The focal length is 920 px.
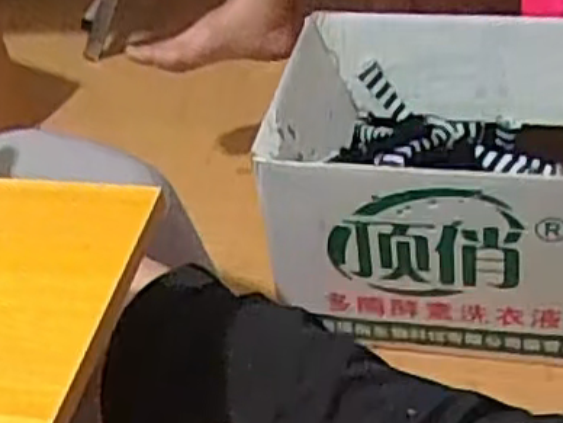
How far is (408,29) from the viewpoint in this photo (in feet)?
3.288

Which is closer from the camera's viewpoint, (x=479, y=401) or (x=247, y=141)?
(x=479, y=401)

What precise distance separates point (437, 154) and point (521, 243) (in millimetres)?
156

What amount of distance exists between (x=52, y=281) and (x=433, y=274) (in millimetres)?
503

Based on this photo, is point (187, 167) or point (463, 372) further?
point (187, 167)

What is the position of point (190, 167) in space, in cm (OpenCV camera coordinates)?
(-12.6, -6.1, 127.7)

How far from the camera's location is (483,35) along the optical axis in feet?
3.343

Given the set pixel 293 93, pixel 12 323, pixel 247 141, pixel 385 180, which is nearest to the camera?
pixel 12 323

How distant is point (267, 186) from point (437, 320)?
0.238m

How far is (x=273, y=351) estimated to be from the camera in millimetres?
542

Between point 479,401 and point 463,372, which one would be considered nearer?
point 479,401

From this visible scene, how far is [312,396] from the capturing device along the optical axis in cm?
52.9

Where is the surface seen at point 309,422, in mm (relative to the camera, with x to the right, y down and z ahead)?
(16, 118, 523)

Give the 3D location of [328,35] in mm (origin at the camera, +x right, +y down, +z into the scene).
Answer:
(53, -196, 1013)

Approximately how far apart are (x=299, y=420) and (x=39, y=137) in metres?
0.490

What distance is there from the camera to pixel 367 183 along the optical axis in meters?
0.849

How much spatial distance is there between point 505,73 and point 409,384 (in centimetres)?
61.1

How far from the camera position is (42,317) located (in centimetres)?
48.2

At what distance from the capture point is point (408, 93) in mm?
1057

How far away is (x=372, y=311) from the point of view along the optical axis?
97.6 centimetres

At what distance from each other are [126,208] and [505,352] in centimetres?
57.3

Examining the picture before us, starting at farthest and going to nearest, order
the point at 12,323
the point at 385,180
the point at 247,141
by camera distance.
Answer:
the point at 247,141
the point at 385,180
the point at 12,323

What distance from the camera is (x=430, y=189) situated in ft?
2.765
